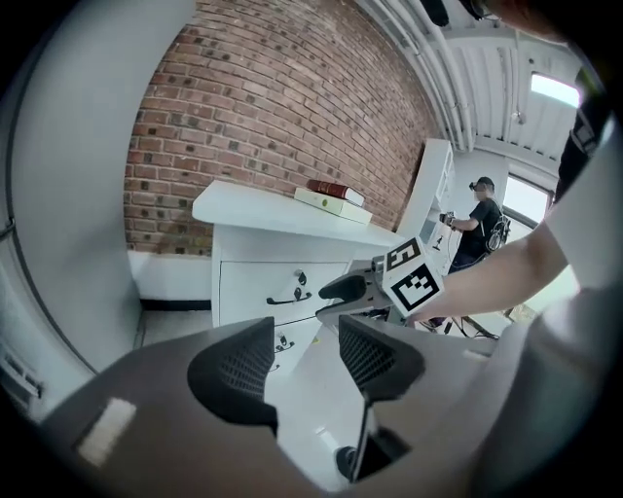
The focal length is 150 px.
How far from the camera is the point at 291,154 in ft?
2.277

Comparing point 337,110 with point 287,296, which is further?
point 337,110

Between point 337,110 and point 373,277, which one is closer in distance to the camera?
point 373,277

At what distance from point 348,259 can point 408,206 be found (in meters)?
1.544

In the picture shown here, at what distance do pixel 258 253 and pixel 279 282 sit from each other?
86 millimetres

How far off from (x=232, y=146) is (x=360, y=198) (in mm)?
614

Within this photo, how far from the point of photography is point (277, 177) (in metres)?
0.716

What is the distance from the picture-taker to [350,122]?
76.4cm

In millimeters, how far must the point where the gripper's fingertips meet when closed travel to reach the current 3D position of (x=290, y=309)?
266

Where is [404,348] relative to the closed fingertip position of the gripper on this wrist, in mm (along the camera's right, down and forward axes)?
(29, -13, -66)

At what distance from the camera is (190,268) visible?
0.630 meters

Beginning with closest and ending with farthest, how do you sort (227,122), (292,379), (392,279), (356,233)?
(392,279) → (356,233) → (227,122) → (292,379)

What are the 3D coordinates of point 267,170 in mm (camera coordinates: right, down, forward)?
(-203, -373, 673)

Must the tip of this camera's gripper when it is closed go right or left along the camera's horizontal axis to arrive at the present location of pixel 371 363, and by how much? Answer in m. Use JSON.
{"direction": "right", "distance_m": 0.023}

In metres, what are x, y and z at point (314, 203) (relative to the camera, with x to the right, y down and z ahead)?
(0.030, -0.181, 0.622)

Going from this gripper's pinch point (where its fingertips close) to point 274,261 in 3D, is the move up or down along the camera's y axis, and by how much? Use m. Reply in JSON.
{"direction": "up", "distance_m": 0.025}

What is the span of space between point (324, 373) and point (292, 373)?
0.577 ft

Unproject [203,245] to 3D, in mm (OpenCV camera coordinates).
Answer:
(-531, 1, 660)

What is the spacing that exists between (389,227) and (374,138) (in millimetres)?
991

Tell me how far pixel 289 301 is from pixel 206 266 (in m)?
0.604

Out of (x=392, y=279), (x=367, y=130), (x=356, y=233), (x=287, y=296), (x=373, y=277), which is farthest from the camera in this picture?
(x=367, y=130)

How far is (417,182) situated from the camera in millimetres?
1349

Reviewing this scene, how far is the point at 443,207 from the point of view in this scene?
64.36 inches

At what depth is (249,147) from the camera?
1.901 feet

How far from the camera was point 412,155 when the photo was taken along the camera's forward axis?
125.5 centimetres

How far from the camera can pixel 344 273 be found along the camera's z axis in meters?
0.400

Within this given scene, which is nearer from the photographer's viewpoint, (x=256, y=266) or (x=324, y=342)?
(x=256, y=266)
